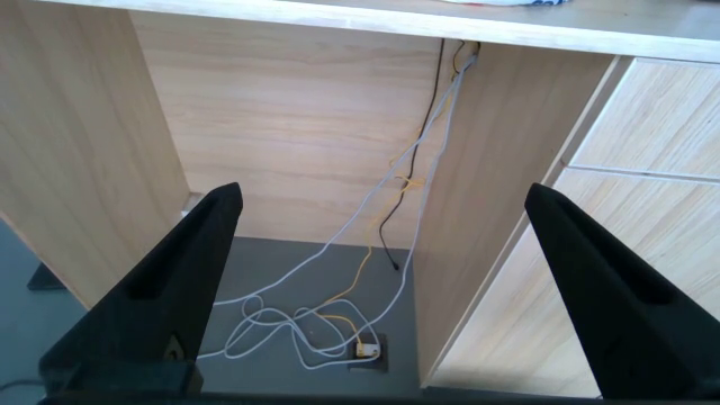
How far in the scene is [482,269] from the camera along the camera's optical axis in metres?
0.643

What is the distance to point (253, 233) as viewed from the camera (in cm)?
130.0

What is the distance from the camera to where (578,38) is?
0.303 meters

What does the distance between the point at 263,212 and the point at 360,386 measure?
0.597m

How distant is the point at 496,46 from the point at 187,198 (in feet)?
3.063

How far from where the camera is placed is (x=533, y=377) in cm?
86.8

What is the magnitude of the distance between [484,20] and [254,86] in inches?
28.07

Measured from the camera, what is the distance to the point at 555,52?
1.514ft

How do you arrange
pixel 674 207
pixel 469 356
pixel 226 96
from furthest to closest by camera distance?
1. pixel 226 96
2. pixel 469 356
3. pixel 674 207

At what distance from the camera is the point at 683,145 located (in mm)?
375

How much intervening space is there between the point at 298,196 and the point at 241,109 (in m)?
0.318

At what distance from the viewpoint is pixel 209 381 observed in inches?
40.24

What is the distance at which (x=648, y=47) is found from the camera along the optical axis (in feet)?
1.006

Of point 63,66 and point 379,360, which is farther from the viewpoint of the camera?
point 379,360

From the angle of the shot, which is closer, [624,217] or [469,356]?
[624,217]

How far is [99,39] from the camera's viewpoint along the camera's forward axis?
28.68 inches

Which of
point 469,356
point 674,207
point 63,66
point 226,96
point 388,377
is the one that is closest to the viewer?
point 674,207

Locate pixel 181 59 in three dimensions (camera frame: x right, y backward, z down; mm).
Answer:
(-406, -863, -342)

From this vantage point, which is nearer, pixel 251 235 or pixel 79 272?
pixel 79 272

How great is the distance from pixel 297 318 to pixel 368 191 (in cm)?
43.3

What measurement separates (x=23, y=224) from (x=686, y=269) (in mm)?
984

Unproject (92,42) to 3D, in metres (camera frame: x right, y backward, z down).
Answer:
(-0.503, -0.712, -0.314)

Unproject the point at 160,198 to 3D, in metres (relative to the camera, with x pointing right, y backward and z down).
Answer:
(-0.516, -0.979, -0.025)
